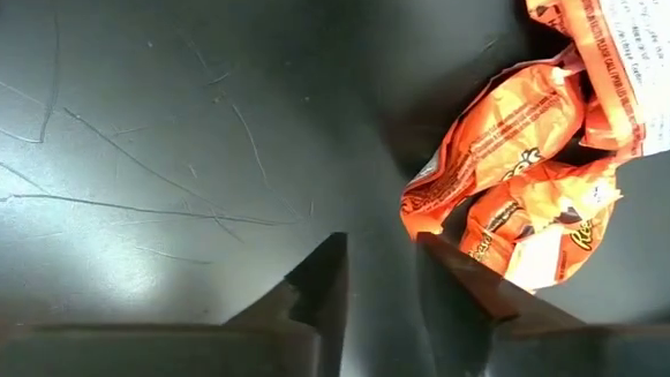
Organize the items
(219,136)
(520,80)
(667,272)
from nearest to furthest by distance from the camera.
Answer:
(520,80) → (219,136) → (667,272)

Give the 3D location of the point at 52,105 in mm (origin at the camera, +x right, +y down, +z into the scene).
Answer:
(-88, -26, 116)

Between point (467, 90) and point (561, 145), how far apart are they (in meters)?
0.033

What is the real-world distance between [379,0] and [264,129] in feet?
0.175

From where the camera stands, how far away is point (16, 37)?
0.104m

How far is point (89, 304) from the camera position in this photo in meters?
0.174

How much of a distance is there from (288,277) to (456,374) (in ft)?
0.127

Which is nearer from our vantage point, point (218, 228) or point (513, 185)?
point (513, 185)

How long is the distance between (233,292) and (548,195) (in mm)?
136

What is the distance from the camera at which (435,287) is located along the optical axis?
8.3 centimetres

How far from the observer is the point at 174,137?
125 millimetres

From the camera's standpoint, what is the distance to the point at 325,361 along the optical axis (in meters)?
0.068

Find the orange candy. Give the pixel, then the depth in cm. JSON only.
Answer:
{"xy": [512, 195], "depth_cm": 12.9}

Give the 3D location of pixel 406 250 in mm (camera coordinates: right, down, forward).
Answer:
(31, 27, 162)

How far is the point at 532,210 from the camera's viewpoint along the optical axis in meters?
0.128

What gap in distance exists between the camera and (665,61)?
88 millimetres

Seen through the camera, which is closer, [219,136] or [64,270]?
[219,136]

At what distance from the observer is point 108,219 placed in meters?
0.144
